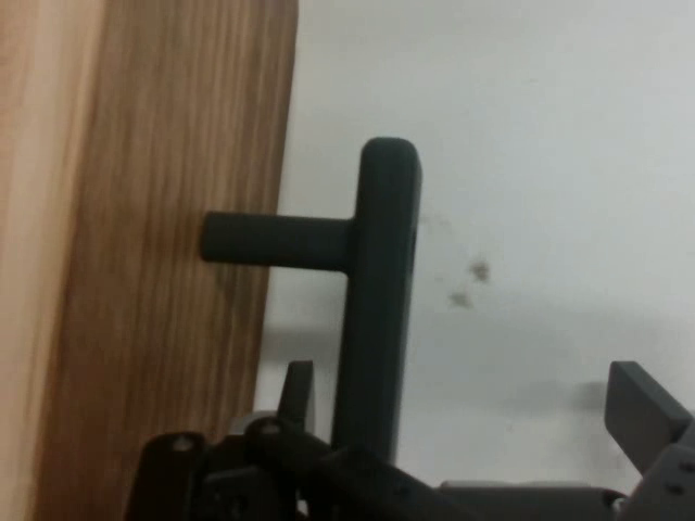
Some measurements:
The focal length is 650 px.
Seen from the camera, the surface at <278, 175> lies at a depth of 23.9 centimeters.
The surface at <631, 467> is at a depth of 20.2 centimeters.
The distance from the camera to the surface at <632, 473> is 20.2 centimeters.
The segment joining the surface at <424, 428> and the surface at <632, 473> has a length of 6.4 centimeters.
